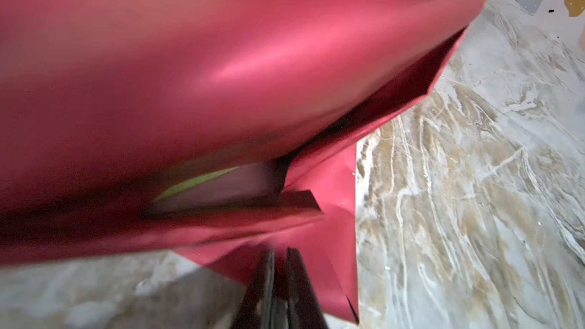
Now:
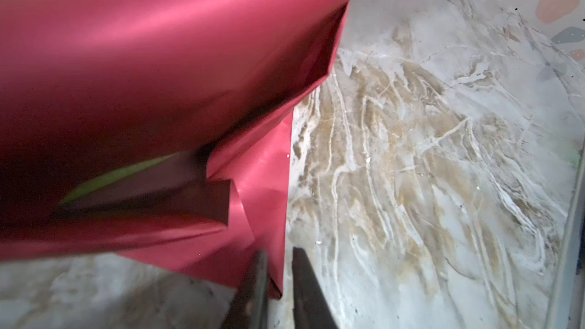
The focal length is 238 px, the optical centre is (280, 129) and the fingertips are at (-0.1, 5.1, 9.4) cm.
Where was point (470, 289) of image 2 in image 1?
out of view
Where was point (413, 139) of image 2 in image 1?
[472, 166]
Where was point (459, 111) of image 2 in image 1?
[514, 139]
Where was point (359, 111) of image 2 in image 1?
[417, 131]
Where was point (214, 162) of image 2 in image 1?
[294, 171]
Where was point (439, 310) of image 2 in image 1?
out of view
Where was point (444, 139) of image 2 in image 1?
[501, 168]
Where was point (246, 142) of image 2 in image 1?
[329, 155]
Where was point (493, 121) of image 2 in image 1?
[548, 153]
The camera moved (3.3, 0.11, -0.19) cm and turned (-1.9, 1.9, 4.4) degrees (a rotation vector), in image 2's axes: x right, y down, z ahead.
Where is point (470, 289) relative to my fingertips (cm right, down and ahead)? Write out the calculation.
Same point in image 1: out of view, so can't triangulate
Depth ~ 13.4 cm
Right of the camera ~ 10.7 cm
Down from the camera ~ 8.4 cm
Offset = (right, down, depth) - fingertips = (10.7, 8.4, 13.4) - (-0.1, 5.1, 9.4) = (10.8, 3.3, 4.0) cm
If I closed now, would that point be between the fingertips? no
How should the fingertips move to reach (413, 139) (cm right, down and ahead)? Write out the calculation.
Same point in image 1: (472, 166)
Lens distortion: small
Corrected for the turn = (472, 166) rotated by (1.9, -1.9, -4.4) degrees = (461, 143)
Parallax in x = 461 - 413 = 48 px
Pixels from centre = 461 - 280 = 181 px
Depth = (focal length * move right - pixels from centre * move ahead) / parallax = (238 * 3.3 - 181 * (-0.19)) / 48 = (785.4 - (-34.39)) / 48 = 819.79 / 48 = 17.1 cm
Right of the camera = (x - centre x) * depth / focal length = (413 - 280) * 17.1 / 238 = 9.6 cm
Down from the camera = (y - centre y) * depth / focal length = (139 - 129) * 17.1 / 238 = 0.7 cm
Offset = (right, down, depth) - fingertips = (9.6, 0.7, 17.1) - (-0.1, 5.1, 9.4) = (9.7, -4.4, 7.7) cm
If I closed now, would that point be between the fingertips? no
